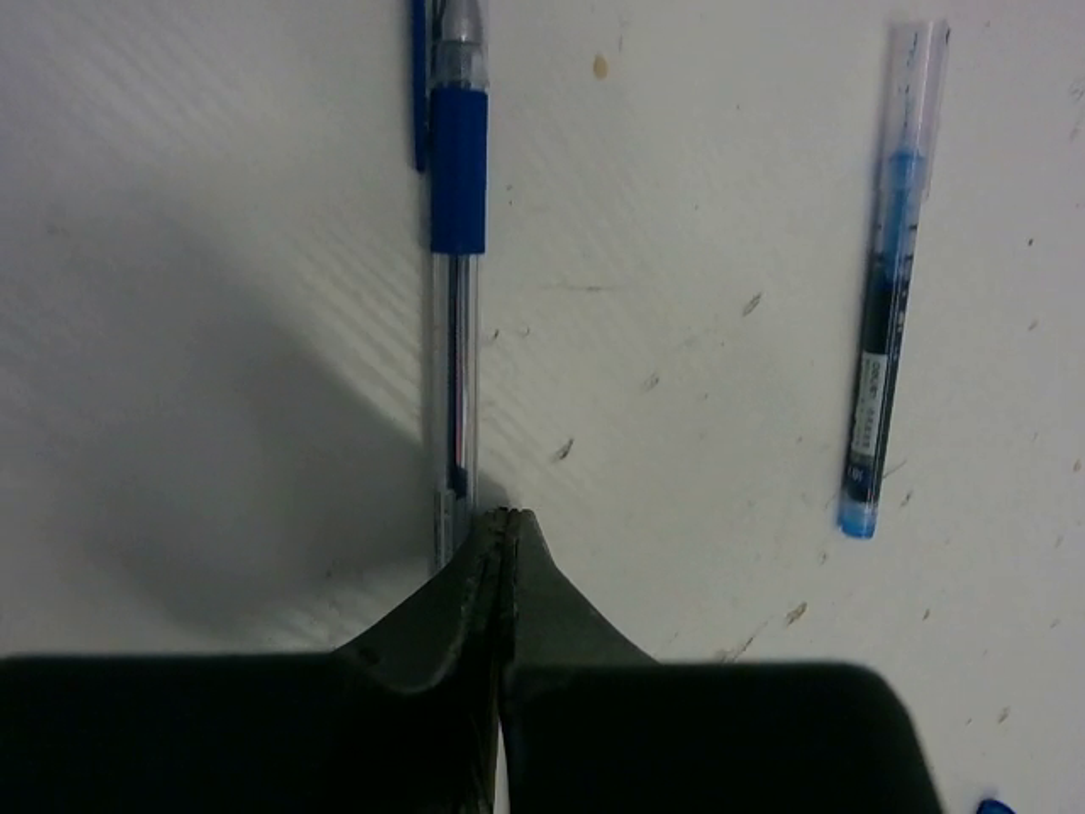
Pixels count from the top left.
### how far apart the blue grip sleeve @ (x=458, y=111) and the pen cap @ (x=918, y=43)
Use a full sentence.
The blue grip sleeve @ (x=458, y=111) and the pen cap @ (x=918, y=43) are 0.128 m apart.

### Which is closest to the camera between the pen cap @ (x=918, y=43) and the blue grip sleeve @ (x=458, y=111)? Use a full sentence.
Between the pen cap @ (x=918, y=43) and the blue grip sleeve @ (x=458, y=111), the one that comes first in depth is the blue grip sleeve.

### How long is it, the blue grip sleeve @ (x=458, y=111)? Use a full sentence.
The estimate for the length of the blue grip sleeve @ (x=458, y=111) is 0.029 m.

